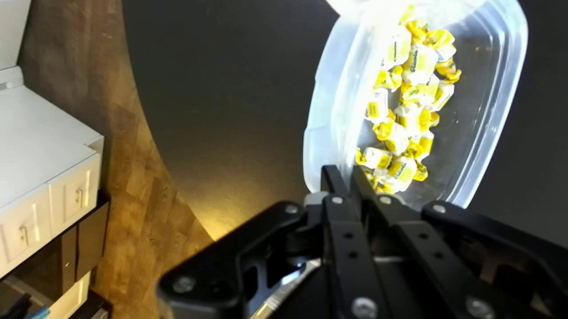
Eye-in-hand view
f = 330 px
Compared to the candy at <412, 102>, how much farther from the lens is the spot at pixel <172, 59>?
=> ~247 mm
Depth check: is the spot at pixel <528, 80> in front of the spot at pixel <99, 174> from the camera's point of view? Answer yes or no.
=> yes
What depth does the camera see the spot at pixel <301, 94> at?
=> ~423 mm
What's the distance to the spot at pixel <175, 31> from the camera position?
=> ~443 mm
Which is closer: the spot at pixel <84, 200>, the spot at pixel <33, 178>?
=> the spot at pixel <33, 178>
